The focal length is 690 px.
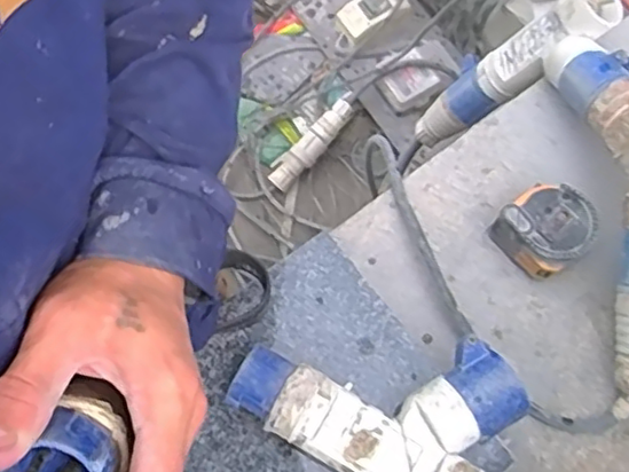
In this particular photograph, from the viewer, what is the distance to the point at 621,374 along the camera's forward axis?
0.514m

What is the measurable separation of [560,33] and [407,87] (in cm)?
73.0

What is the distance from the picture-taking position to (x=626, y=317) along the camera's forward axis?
509 mm

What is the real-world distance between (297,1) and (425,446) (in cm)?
118.1

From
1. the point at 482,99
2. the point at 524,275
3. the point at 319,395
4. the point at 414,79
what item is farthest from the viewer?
the point at 414,79

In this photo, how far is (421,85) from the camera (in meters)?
1.319

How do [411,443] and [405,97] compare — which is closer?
[411,443]

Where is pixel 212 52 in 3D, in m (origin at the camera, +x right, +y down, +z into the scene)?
(-0.049, -0.089, 0.335)

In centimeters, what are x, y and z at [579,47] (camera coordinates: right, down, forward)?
(22.8, -16.2, 59.8)

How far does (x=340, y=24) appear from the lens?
140.7 centimetres

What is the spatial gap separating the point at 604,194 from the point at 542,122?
0.086 m

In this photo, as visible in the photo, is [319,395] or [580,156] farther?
[580,156]

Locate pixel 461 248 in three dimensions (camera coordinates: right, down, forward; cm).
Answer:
(12.2, 1.0, 57.6)

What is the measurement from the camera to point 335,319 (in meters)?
0.519

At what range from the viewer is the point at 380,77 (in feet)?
4.401

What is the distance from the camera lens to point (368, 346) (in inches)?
20.18

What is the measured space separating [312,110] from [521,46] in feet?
2.528

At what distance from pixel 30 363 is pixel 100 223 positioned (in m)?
0.076

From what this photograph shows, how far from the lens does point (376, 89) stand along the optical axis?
1.363 meters

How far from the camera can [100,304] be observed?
0.900ft

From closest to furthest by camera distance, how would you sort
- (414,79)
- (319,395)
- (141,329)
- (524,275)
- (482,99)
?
(141,329) < (319,395) < (524,275) < (482,99) < (414,79)

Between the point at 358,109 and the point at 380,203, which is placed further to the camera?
the point at 358,109

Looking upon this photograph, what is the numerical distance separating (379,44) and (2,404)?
1.234m
